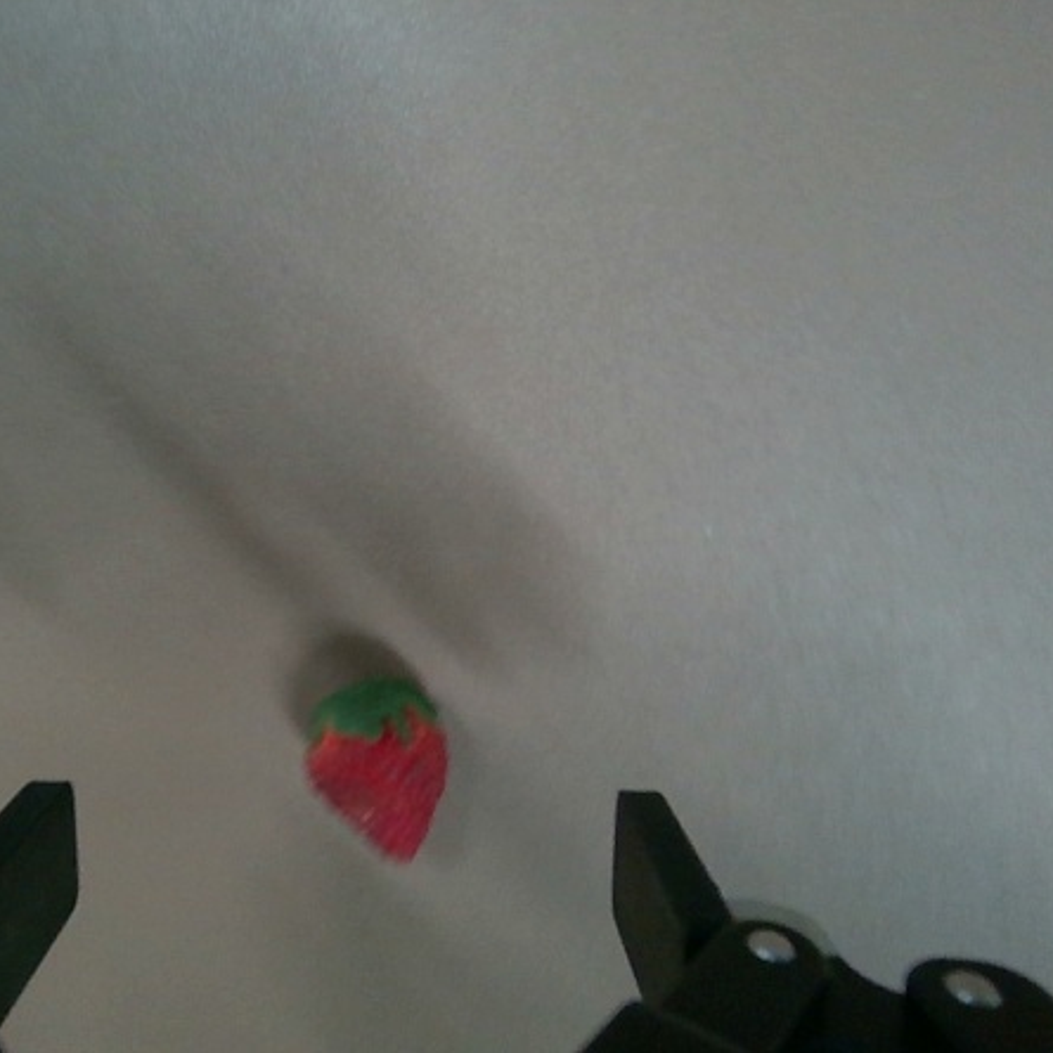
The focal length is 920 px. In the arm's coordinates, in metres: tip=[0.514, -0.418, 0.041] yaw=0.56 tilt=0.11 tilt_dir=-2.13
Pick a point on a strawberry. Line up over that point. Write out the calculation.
Strawberry: at (375, 763)
Spot straight below the gripper: (364, 790)
Offset right in the picture ~ 0.002 m
Offset up in the picture ~ 0.005 m
Picture right, in the arm's axes = (cos(yaw), sin(yaw)) = (cos(0.56), sin(0.56)) = (0.847, 0.531)
Picture up, in the arm's axes = (-sin(yaw), cos(yaw)) = (-0.531, 0.847)
Move = offset right * picture right + offset up * picture up = 0.002 * (0.847, 0.531) + 0.005 * (-0.531, 0.847) = (-0.001, 0.005) m
Goal = tip + move = (0.514, -0.418) + (-0.001, 0.005) = (0.513, -0.413) m
Distance to move = sqrt((-0.001)**2 + 0.005**2) = 0.005 m
Lined up before the move (within 0.02 m)? 0.005 < 0.02, so yes
